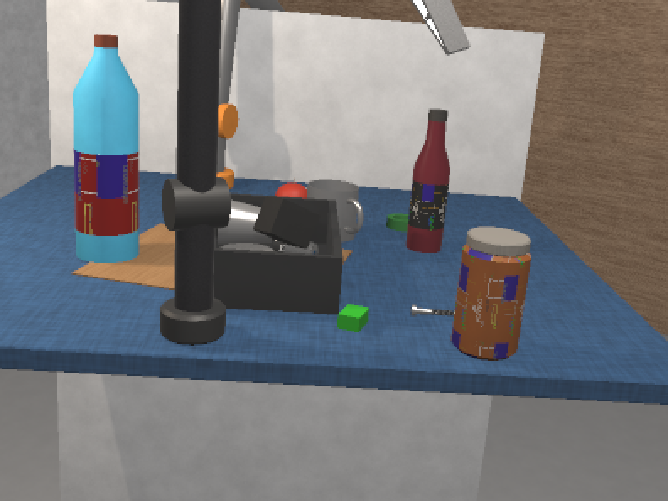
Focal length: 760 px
What is the Euclidean distance between the point at (x=186, y=193) and the jar @ (x=491, y=292)?
[A] 34.9 centimetres
[B] 56.4 centimetres
[A]

How much distance separates the camera from the jar @ (x=491, y=292)?
[A] 48.5 centimetres
[B] 145.5 centimetres
[C] 251.9 centimetres
[D] 84.0 centimetres
[D]

Is the point at (x=488, y=102) farther from the camera than the box @ (x=285, y=221)?
[A] No
[B] Yes
[B]

